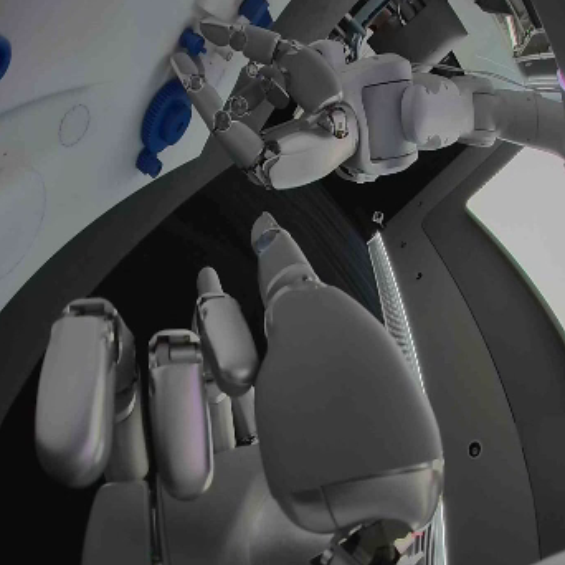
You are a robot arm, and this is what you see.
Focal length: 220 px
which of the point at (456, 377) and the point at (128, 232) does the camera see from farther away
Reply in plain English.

The point at (456, 377) is further away.

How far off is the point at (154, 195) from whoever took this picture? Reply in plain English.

Estimated at 0.28 m.

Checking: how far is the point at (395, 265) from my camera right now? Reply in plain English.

2.30 m or so.

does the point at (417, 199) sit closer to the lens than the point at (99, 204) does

no

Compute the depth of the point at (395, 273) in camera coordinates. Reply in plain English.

Roughly 2.24 m.

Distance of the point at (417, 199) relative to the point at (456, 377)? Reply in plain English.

About 1.83 m apart.

